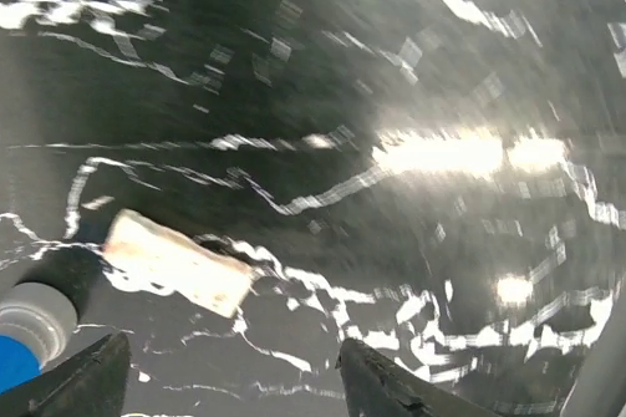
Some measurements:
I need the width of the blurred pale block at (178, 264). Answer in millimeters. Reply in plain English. The real-world width of the blurred pale block at (178, 264) is close to 20 millimeters.
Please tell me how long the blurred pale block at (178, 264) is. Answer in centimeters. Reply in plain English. Lengthwise, the blurred pale block at (178, 264) comes in at around 5.6 centimeters.
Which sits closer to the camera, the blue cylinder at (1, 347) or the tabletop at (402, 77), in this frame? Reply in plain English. Depth-wise, of the blue cylinder at (1, 347) and the tabletop at (402, 77), the nearer is the tabletop.
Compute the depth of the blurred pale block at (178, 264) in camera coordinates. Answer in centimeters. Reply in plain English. The z-distance from the camera to the blurred pale block at (178, 264) is 18.4 centimeters.
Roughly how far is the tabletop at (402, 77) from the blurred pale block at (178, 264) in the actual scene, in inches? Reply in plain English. The actual distance between the tabletop at (402, 77) and the blurred pale block at (178, 264) is close to 3.9 inches.
